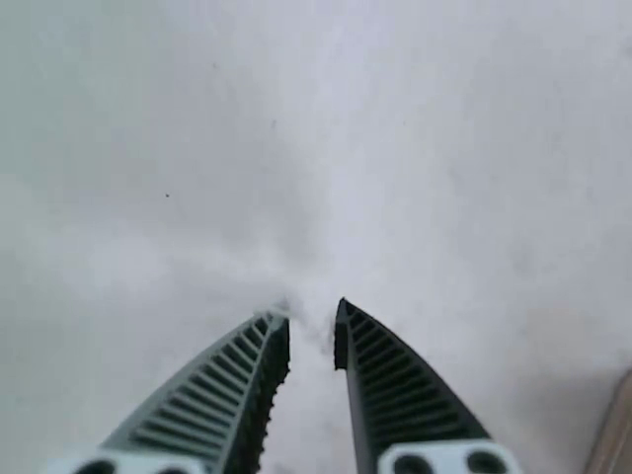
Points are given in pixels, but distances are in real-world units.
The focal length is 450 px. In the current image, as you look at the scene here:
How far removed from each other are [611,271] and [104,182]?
0.182m

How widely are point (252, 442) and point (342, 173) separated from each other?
0.089m

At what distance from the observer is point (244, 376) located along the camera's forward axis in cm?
10.1

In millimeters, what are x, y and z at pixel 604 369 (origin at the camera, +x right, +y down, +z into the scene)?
(118, 54, 177)

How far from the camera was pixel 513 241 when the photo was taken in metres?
0.160

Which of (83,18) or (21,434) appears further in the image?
(21,434)

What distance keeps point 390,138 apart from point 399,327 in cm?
7.0

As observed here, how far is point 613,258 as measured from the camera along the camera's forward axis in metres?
0.163

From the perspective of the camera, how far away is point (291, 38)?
0.138 metres

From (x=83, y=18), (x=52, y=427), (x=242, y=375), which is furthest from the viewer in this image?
(x=52, y=427)

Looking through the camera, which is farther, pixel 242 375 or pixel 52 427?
pixel 52 427

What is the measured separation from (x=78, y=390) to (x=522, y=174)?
0.598 feet

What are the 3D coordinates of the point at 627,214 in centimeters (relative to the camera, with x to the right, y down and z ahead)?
(11.3, -0.6, 15.8)

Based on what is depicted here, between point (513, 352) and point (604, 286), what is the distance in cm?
4.1

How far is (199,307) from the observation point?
0.165 meters

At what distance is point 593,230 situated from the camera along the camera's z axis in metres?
0.160

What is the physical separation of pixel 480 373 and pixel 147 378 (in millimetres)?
129

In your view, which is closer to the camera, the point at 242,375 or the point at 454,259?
the point at 242,375

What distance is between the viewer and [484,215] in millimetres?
157

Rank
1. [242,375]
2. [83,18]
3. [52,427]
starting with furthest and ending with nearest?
[52,427]
[83,18]
[242,375]

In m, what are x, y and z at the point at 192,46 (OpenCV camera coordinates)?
(-0.035, -0.057, 0.138)

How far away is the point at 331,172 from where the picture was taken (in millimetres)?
151

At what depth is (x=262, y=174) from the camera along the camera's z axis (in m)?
0.151
